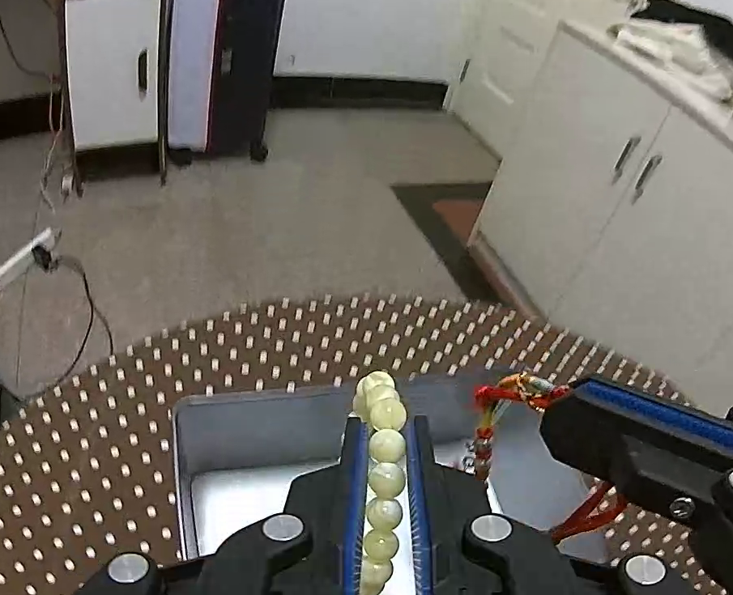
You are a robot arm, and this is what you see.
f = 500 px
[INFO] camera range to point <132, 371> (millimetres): 235
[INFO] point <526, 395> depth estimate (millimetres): 123
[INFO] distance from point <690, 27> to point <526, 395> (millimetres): 1258
